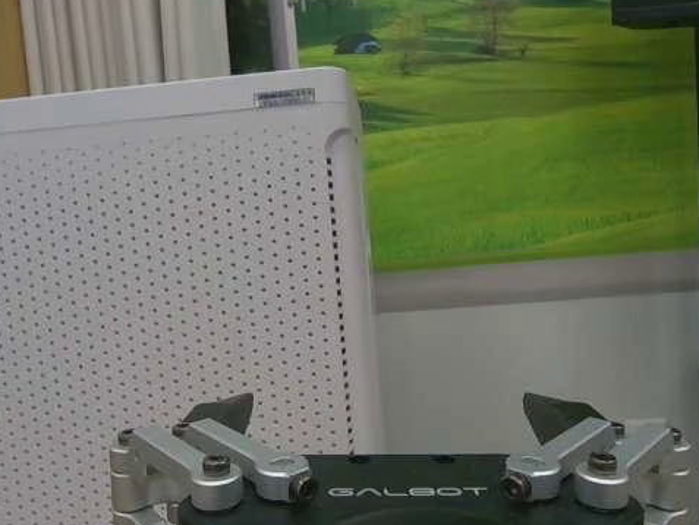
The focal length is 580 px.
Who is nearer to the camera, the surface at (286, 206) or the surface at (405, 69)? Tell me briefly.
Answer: the surface at (286, 206)
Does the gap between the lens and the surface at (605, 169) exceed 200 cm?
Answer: No.
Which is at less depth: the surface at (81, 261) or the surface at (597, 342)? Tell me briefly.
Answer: Should be the surface at (81, 261).
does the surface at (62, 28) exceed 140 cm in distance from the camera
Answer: No.
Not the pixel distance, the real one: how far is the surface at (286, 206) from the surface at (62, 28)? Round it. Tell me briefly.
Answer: Roughly 69 cm.
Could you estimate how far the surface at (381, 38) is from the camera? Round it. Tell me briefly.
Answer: 115 cm from the camera.
